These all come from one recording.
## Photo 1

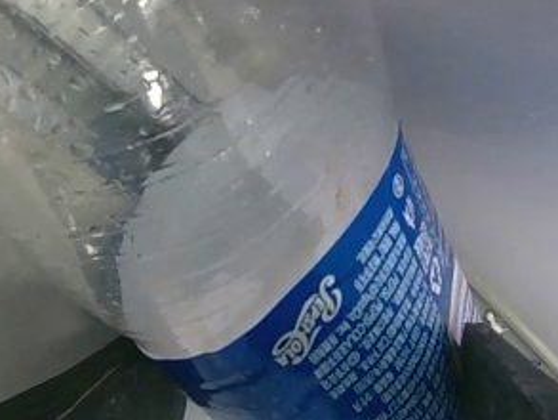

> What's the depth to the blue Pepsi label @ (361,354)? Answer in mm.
111
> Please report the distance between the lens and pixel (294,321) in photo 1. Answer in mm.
104
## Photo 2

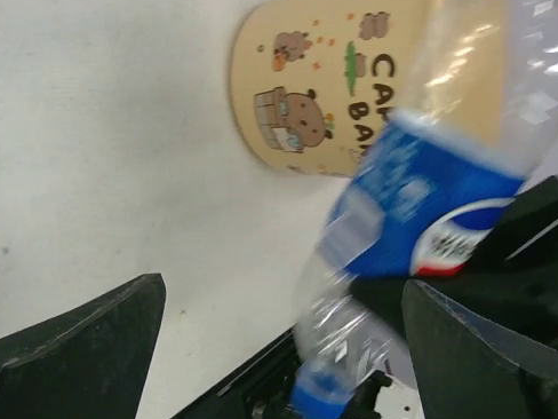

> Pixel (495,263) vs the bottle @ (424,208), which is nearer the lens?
bottle @ (424,208)
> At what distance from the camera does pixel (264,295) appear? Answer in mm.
586
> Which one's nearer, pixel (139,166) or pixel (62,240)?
pixel (62,240)
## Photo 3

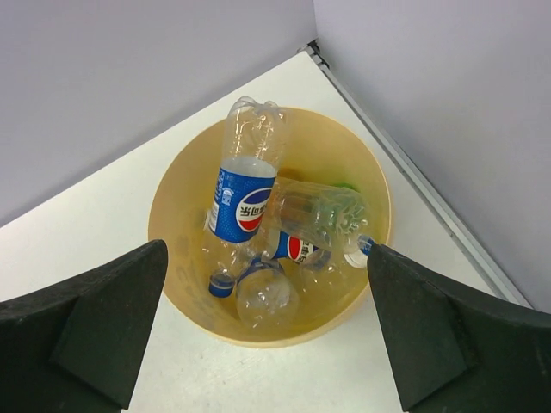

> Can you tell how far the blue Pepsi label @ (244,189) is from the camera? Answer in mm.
327
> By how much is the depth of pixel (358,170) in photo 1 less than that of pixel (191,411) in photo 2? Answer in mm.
384
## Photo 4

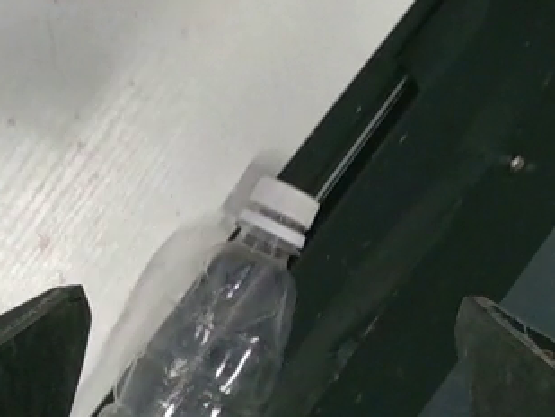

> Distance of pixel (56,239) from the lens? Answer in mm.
294
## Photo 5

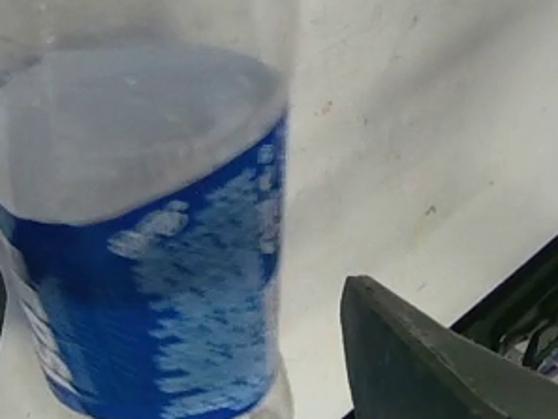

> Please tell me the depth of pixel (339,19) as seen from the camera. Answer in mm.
224
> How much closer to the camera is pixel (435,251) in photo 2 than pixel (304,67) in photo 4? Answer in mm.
131
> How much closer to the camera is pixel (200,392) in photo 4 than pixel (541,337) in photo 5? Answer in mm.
206
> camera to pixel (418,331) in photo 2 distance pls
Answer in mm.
129
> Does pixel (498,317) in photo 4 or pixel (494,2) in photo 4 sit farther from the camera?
pixel (494,2) in photo 4
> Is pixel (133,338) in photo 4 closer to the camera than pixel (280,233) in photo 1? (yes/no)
no
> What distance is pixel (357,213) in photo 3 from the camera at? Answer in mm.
353
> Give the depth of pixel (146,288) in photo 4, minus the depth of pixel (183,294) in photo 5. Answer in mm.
174
